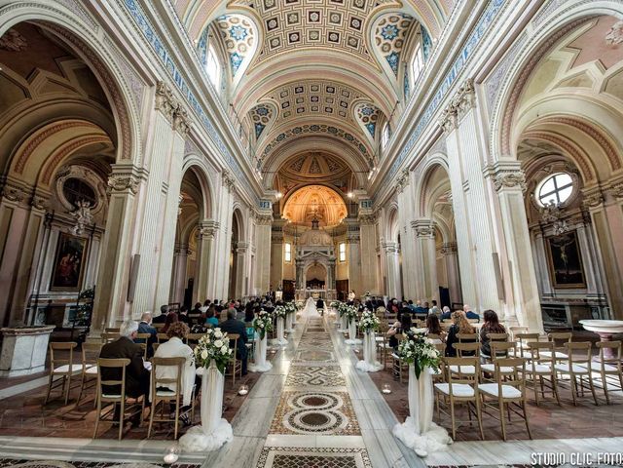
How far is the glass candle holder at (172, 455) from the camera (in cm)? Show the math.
Edges: (171, 446), (171, 465)
Real span ~ 19.1 cm
Apparent span = 465 - 446 = 19 px
Focal length ~ 280 px
Distance from the camera = focal length * real span / apparent span = 280 * 19.1 / 19 = 281.5 cm
